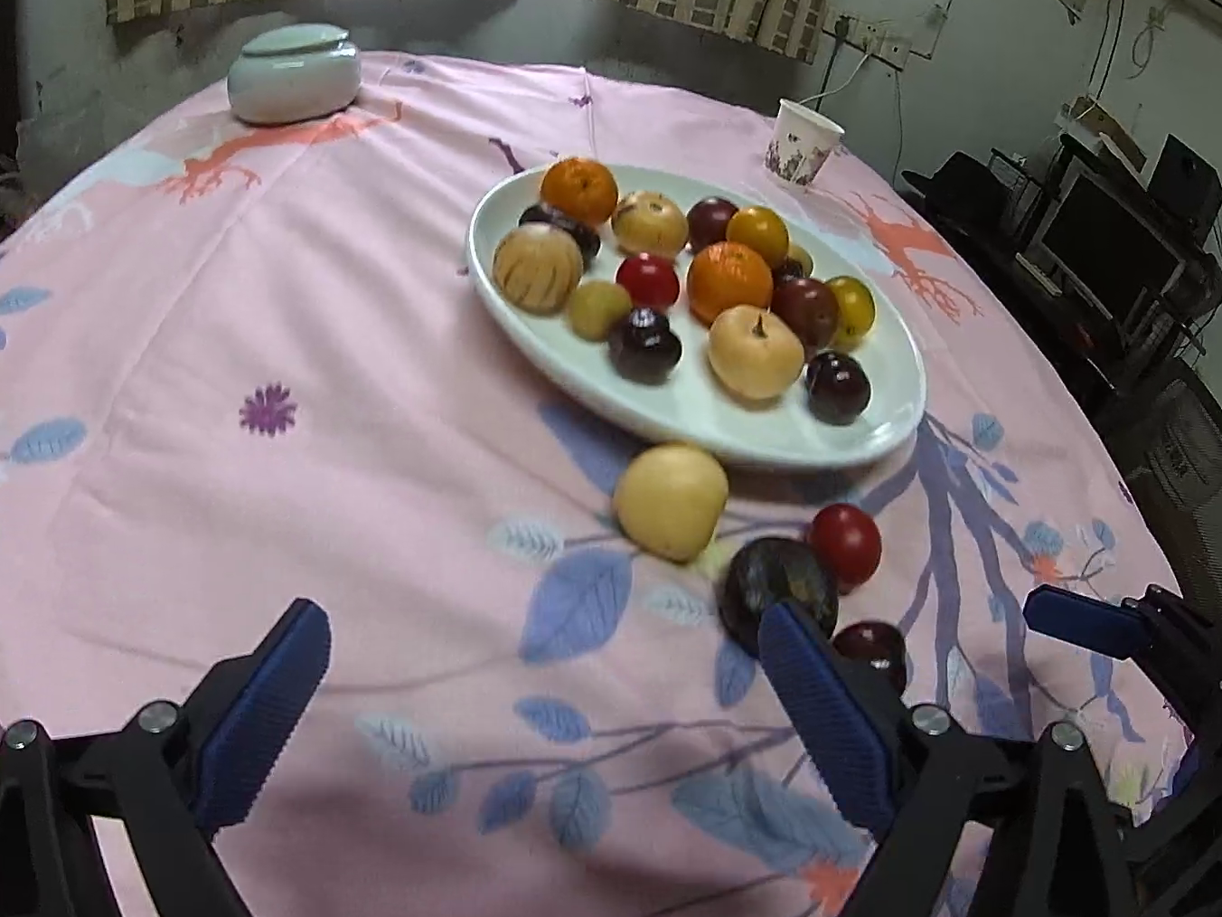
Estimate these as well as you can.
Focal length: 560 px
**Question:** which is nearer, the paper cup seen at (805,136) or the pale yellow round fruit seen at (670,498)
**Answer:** pale yellow round fruit

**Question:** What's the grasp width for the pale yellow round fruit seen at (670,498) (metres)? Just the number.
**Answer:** 0.036

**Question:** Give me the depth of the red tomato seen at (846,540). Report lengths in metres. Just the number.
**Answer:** 0.181

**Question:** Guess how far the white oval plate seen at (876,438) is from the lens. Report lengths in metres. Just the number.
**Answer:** 0.220

